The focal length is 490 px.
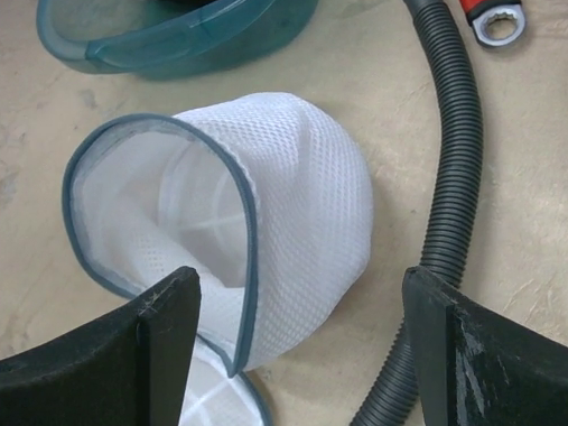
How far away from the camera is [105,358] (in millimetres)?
82

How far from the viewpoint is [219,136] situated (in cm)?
22.8

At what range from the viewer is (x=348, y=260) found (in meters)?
0.250

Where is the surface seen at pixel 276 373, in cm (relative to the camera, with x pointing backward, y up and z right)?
(-30.7, -10.2, -0.5)

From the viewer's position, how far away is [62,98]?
505mm

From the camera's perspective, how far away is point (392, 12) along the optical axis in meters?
0.357

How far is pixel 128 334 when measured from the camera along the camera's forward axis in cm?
9.3

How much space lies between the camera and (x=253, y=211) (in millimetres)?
205

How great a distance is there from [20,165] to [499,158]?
1.467 ft

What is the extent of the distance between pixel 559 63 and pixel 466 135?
0.253 ft

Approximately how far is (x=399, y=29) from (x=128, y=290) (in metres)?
0.262

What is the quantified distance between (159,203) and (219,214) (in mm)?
44

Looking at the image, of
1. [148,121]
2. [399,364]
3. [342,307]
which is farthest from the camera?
[342,307]

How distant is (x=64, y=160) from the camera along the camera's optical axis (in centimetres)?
47.1

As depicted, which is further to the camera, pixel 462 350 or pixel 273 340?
pixel 273 340

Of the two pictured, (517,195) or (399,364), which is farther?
(517,195)

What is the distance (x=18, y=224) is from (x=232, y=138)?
0.331 metres

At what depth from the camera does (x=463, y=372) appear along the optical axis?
92mm

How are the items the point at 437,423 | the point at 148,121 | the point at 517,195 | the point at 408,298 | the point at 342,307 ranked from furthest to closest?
the point at 342,307 → the point at 517,195 → the point at 148,121 → the point at 408,298 → the point at 437,423

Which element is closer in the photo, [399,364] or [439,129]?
[399,364]

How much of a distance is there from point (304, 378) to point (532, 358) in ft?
0.777

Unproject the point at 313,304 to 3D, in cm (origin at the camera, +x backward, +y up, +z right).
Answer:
(-23.7, -4.5, 1.4)

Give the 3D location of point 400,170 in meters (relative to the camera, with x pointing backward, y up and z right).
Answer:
(-0.314, 0.027, 0.076)
